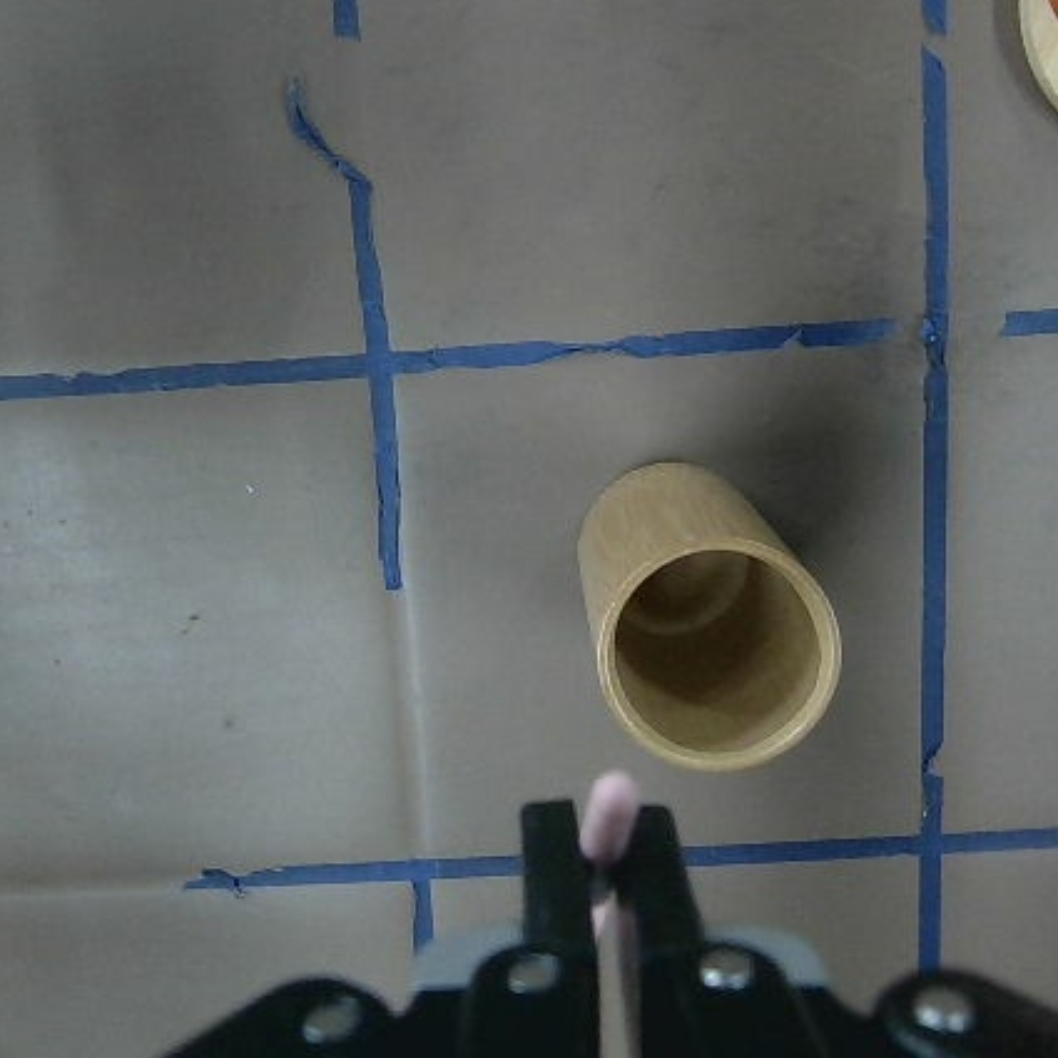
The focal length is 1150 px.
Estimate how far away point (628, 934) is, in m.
0.138
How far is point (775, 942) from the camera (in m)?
0.119
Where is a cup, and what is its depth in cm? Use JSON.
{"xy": [713, 628], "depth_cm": 50.1}
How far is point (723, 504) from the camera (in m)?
0.431
